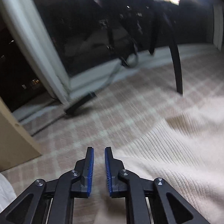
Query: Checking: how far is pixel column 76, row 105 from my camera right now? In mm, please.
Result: 215 mm
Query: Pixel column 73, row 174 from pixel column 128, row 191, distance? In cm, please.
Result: 4.0 cm
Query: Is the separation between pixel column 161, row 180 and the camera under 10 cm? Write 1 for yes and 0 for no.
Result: 1
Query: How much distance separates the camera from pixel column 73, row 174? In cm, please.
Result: 6.9 cm
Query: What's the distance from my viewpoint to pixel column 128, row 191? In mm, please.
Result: 58 mm
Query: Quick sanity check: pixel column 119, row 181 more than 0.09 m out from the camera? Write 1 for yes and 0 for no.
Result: 0
